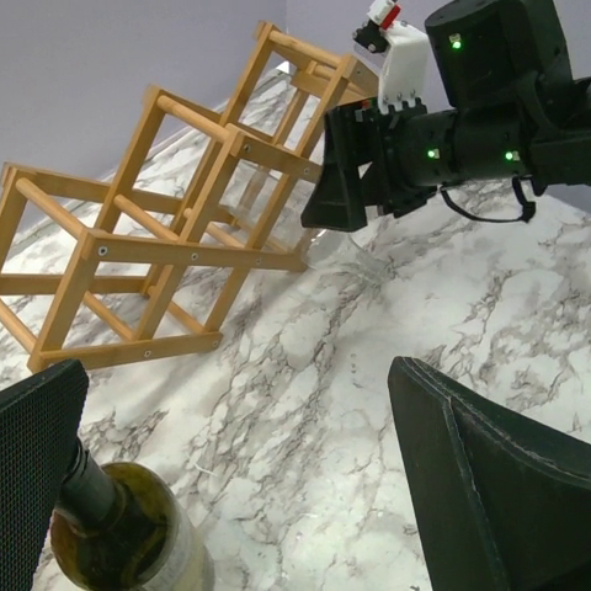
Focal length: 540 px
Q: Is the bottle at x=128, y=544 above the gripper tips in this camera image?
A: No.
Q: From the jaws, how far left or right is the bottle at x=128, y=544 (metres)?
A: About 0.066 m to the left.
